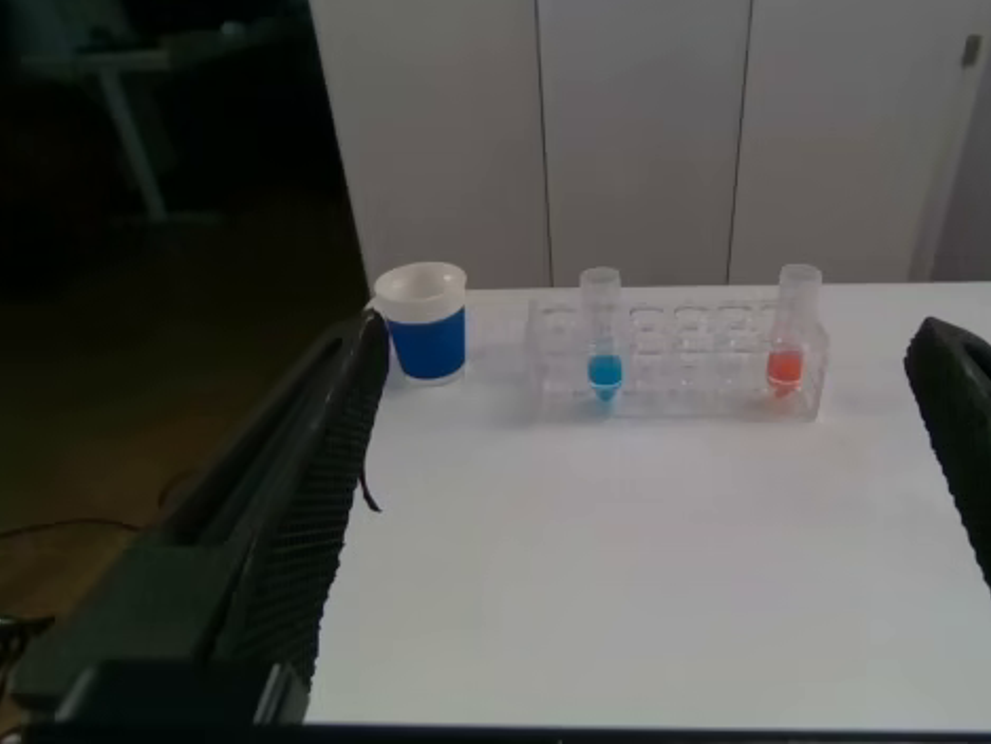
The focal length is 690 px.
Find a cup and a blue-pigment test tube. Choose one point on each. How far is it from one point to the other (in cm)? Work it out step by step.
Cup: at (419, 290), depth ≈ 60.4 cm
Blue-pigment test tube: at (599, 277), depth ≈ 52.6 cm
Gap across the image ≈ 15.7 cm
Depth gap = 60.4 − 52.6 = 7.8 cm
Straight-line distance = √(gap across the image² + depth gap²) = √(15.7² + 7.8²) = 17.5 cm
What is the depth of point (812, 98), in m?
1.23
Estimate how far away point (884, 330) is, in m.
0.67
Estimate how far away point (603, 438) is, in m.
0.54
